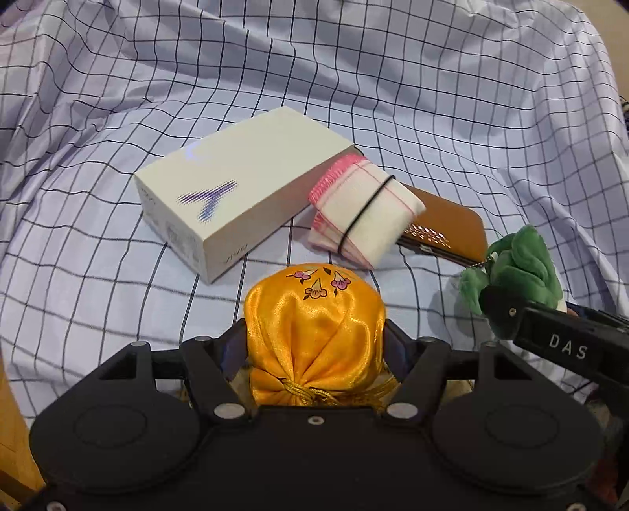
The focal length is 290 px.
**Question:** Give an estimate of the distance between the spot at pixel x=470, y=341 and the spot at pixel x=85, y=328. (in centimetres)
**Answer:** Roughly 32.4 centimetres

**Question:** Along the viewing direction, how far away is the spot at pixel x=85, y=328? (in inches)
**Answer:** Roughly 6.7 inches

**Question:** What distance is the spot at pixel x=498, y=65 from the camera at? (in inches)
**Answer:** Roughly 13.1 inches

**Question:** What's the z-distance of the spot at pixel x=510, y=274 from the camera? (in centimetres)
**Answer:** Roughly 16.1 centimetres

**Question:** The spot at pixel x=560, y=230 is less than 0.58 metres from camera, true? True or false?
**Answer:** True

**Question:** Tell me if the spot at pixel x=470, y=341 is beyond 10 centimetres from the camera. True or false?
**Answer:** True

